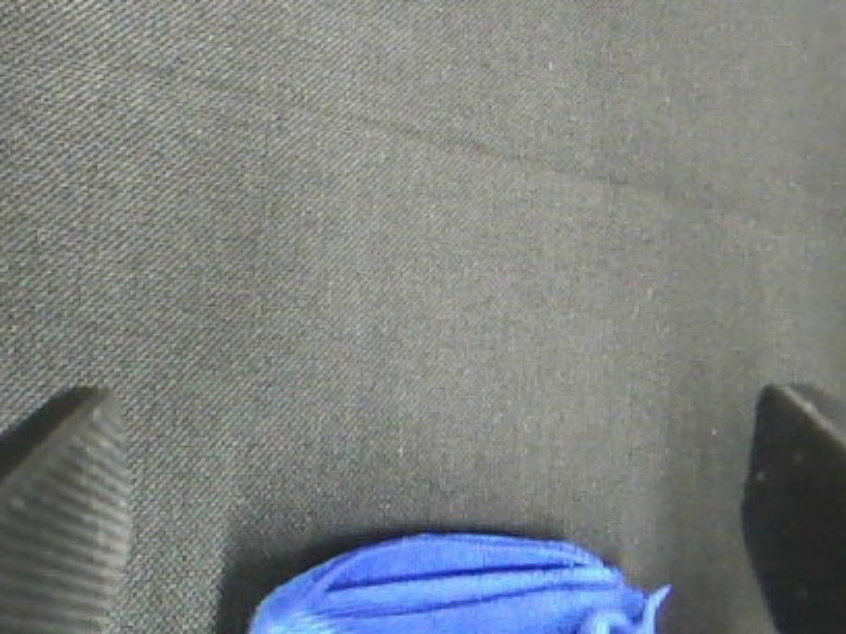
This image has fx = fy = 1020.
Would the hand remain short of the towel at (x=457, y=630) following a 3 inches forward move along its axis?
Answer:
Yep
